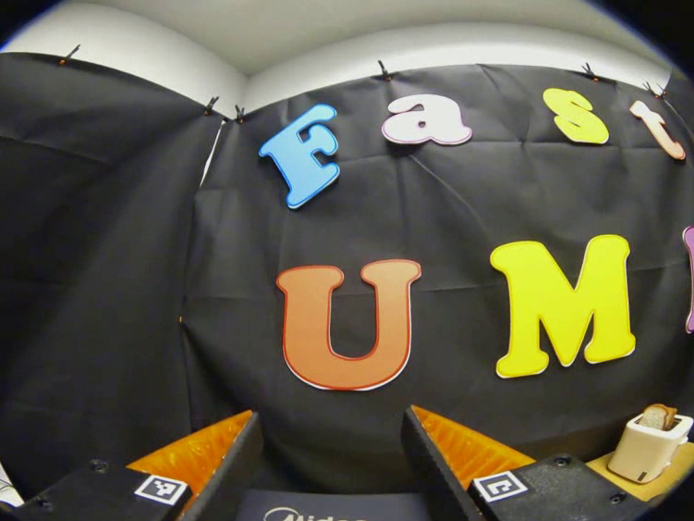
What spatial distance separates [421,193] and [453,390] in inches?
17.66

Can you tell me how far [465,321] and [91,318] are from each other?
2.539 feet

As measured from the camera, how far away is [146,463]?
6.2 cm

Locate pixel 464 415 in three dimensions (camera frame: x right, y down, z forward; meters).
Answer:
(0.221, 0.315, 0.437)

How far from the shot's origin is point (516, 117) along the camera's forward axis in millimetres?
555

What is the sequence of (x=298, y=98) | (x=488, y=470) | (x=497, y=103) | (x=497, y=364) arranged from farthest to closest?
(x=298, y=98)
(x=497, y=103)
(x=497, y=364)
(x=488, y=470)

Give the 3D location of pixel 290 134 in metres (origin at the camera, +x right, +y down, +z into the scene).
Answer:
(-0.153, -0.406, 0.748)

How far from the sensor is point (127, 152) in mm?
556

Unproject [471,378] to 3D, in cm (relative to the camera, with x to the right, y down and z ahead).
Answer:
(23.0, 23.6, 45.8)

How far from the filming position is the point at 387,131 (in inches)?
25.92

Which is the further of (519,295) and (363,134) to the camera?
(363,134)

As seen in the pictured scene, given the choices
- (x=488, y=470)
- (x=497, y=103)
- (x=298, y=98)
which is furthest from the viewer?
(x=298, y=98)

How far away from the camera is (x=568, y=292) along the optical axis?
43.4 cm

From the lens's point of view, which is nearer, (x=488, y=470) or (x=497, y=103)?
(x=488, y=470)

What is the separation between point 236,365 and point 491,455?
59.0 centimetres

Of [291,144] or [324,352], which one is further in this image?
[291,144]

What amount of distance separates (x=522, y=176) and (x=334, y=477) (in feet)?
2.728

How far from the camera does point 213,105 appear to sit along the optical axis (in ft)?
2.660

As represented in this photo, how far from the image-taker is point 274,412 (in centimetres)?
51.6

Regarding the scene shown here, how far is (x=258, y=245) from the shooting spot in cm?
66.6

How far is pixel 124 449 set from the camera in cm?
38.5

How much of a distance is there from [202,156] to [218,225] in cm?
30.6

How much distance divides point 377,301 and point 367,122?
52.3 centimetres
